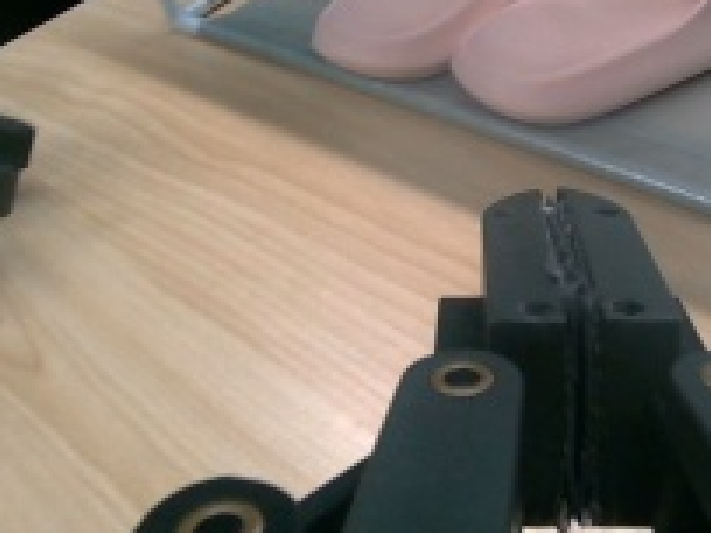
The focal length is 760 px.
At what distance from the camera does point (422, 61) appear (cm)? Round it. roughly 38 cm
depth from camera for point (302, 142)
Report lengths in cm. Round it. roughly 39 cm
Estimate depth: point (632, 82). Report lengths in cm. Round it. roughly 32 cm
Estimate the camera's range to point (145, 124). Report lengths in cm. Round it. roughly 44 cm
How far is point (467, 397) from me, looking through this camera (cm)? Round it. roughly 7 cm
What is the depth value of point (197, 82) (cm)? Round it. roughly 46 cm
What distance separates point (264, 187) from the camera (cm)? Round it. roughly 38 cm
